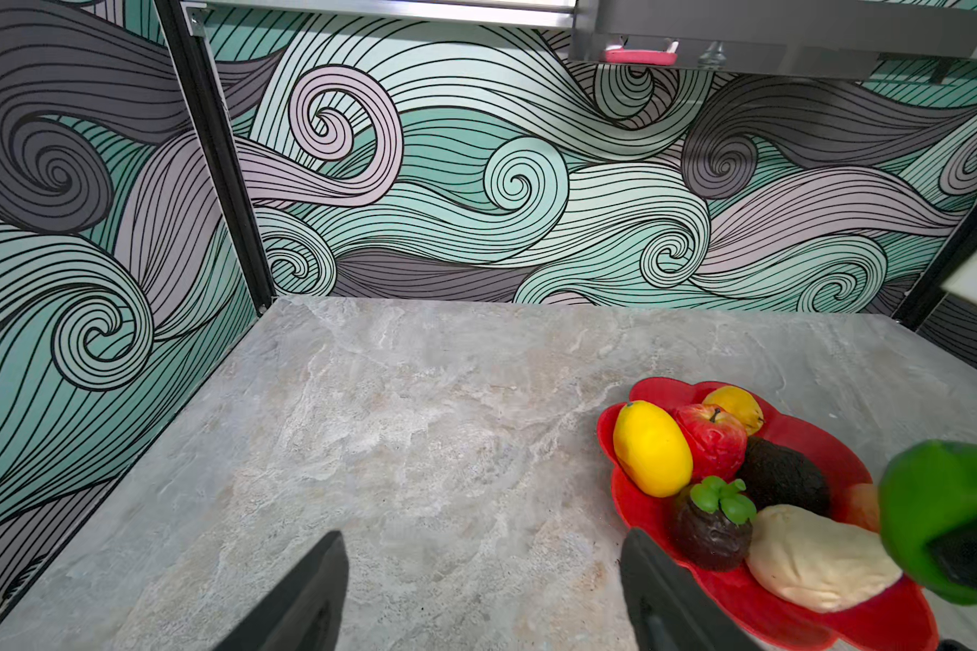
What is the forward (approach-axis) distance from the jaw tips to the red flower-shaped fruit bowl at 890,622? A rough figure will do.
8 centimeters
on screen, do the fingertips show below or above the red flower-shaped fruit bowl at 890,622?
above
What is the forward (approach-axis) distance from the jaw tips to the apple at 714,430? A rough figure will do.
20 centimeters
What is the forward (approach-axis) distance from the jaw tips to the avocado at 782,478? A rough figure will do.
17 centimeters
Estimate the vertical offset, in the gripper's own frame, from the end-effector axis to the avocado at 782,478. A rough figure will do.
16 centimeters down
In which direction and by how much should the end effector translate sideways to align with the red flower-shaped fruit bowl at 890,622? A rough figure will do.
28 centimeters right
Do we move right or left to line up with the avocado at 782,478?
right
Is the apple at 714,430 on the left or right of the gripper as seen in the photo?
right
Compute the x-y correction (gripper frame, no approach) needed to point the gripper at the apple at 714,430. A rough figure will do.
22 centimeters right, 14 centimeters down
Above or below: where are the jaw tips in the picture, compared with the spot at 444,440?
below
